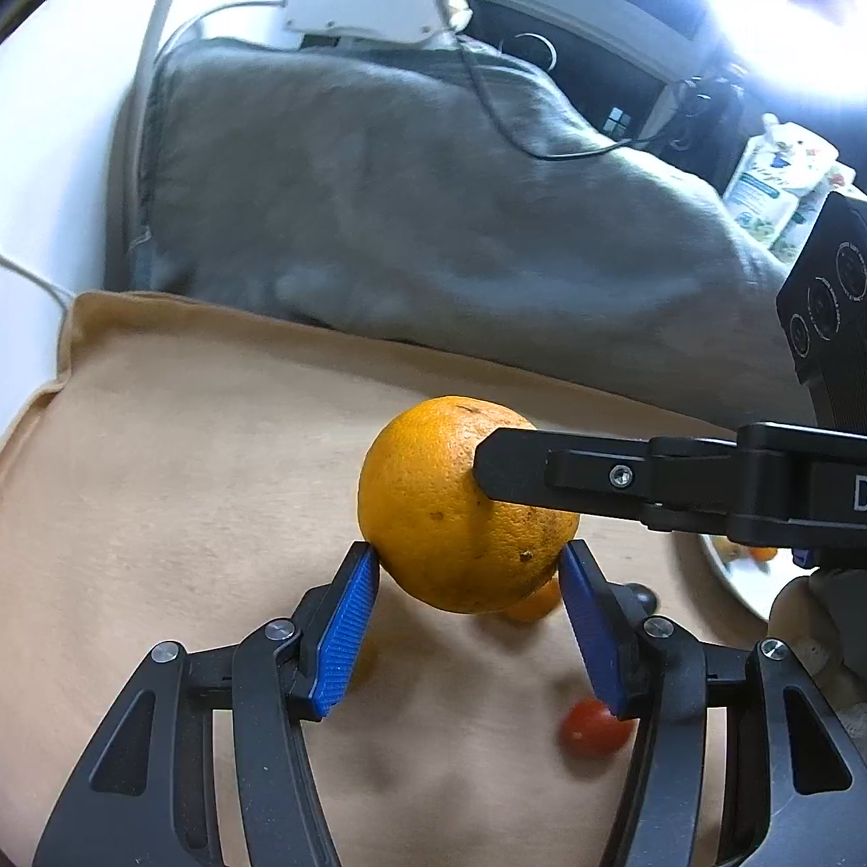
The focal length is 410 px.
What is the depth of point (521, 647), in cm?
17.7
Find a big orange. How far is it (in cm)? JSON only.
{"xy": [458, 507], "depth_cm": 10.7}
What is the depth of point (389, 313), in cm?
24.4
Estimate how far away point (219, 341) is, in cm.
22.2
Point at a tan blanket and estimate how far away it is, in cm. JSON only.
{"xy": [165, 467], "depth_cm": 16.5}
